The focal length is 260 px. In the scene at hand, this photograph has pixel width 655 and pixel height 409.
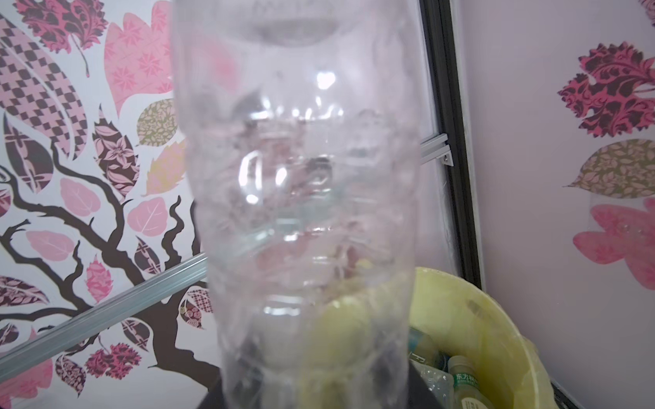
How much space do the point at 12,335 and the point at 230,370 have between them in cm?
60.2

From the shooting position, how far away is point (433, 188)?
55.2 cm

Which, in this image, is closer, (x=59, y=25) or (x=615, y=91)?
(x=615, y=91)

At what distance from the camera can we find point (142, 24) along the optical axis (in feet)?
1.016

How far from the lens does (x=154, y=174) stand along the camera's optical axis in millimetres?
380

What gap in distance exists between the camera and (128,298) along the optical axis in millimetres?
406

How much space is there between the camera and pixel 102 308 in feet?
1.335

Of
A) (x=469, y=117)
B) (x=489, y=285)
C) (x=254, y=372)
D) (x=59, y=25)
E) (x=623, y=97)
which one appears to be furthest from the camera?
(x=489, y=285)

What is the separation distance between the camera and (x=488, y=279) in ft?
1.965

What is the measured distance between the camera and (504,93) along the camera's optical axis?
365 mm

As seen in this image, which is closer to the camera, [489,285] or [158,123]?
[158,123]

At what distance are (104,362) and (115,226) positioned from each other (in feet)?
0.879

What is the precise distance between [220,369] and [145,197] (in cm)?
38.7

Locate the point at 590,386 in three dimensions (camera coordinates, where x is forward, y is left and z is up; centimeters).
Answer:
(45.7, -42.5, -27.6)

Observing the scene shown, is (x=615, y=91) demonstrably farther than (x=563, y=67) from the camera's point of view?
No

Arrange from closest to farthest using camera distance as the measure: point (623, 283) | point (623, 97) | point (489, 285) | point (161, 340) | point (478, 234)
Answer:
point (623, 97), point (623, 283), point (161, 340), point (478, 234), point (489, 285)

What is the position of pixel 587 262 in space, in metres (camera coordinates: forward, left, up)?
(0.363, -0.343, -0.071)

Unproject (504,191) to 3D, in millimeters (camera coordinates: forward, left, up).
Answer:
(444, -291, 22)

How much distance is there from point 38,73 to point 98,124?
3.04 inches

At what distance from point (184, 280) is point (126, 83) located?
288 millimetres

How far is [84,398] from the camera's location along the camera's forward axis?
489 millimetres

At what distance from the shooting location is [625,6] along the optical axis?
0.226 metres

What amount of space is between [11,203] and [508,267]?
808mm
